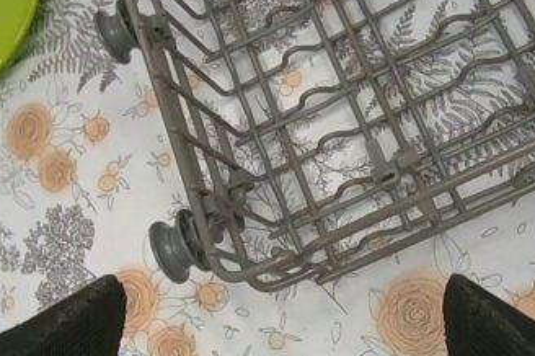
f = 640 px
Right or left: which way to slide the gripper toward the dish rack seen at (402, 18)? Tell me briefly. Going by the photo, right.
What's the approach-axis offset to the dish rack seen at (402, 18) from the fingertips in centimeters? Tell me briefly. 22.9 cm ahead.
